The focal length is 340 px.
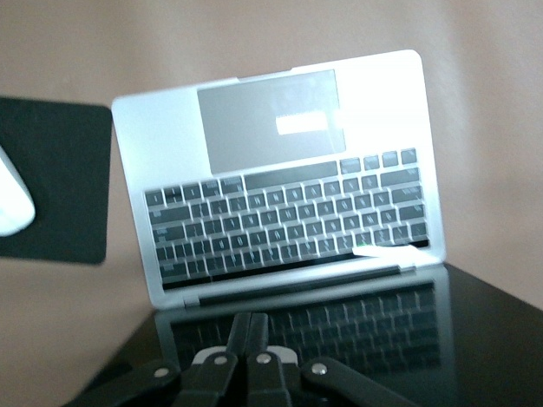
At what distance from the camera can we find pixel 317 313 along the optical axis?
28.3 cm

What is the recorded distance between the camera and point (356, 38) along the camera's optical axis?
0.329 meters

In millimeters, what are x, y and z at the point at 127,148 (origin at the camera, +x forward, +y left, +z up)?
(329, 141, 54)

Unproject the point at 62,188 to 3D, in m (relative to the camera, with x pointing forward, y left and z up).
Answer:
(0.336, 0.210, 0.015)

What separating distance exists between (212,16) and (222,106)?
89 mm

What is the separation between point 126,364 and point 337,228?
220mm

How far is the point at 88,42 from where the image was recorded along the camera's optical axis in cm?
32.8

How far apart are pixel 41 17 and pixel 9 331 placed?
31.7cm

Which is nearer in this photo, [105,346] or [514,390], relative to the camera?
[514,390]

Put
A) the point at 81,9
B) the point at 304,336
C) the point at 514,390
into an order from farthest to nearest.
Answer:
the point at 81,9, the point at 304,336, the point at 514,390

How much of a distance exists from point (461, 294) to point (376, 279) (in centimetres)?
7.8

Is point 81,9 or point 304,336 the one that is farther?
point 81,9

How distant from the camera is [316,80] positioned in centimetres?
32.7

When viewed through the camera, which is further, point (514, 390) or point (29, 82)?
point (29, 82)

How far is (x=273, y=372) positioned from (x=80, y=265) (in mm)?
305

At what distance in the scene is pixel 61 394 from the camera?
0.349 m

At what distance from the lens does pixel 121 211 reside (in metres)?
0.338

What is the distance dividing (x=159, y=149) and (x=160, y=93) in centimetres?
5.4

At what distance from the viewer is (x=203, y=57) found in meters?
0.329

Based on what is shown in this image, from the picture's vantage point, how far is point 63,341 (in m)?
0.346

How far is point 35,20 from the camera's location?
0.326 metres

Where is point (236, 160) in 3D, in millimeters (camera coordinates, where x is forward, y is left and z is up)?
(330, 34, 42)

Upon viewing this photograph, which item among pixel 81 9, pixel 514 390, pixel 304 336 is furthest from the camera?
pixel 81 9
